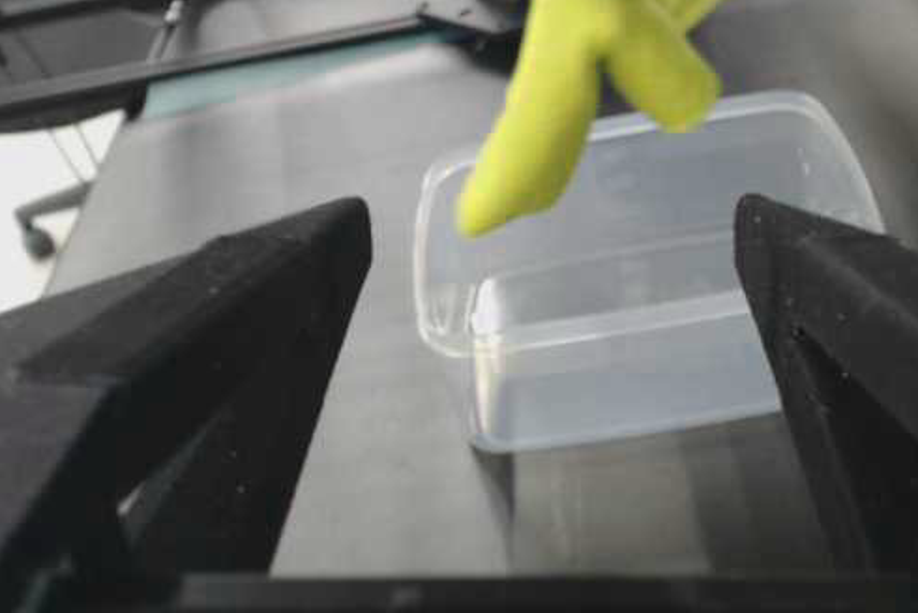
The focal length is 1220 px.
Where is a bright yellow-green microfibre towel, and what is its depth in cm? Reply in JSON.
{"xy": [617, 17], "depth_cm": 35.4}
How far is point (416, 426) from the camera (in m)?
0.496
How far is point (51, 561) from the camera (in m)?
0.080
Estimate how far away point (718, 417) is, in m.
0.472
